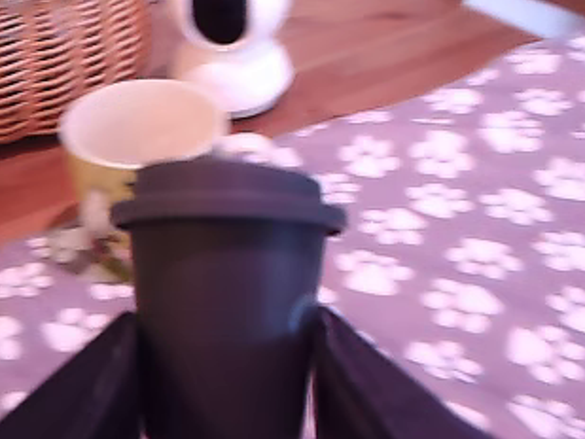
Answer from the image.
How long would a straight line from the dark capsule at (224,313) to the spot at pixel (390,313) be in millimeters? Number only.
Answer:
318
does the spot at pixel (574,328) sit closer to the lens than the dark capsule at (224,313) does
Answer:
No.
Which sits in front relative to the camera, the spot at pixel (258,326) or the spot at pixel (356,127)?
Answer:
spot at pixel (258,326)
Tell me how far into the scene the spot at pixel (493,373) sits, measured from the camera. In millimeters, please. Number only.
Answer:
402
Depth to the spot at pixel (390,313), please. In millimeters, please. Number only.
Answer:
426
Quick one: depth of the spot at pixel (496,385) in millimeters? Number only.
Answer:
396
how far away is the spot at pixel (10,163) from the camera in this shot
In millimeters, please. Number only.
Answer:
520
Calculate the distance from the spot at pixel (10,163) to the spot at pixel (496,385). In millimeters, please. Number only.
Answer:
308
